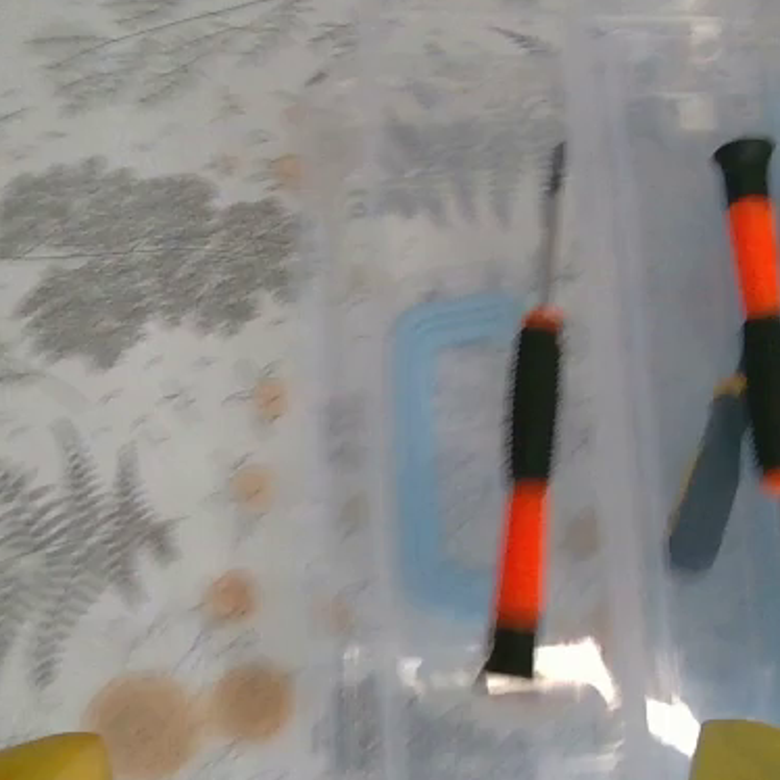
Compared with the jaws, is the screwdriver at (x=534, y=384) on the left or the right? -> right
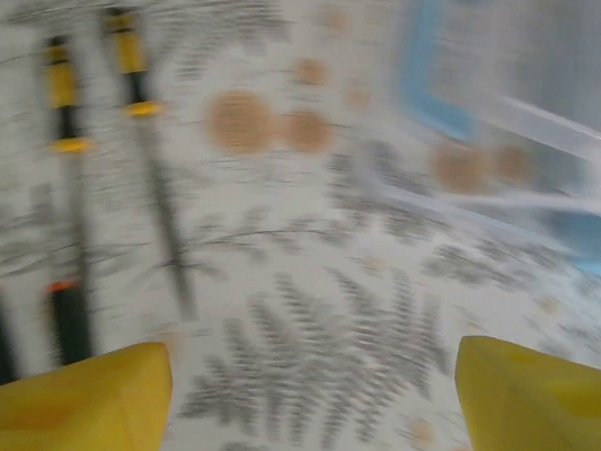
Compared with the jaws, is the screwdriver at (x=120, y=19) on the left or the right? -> left
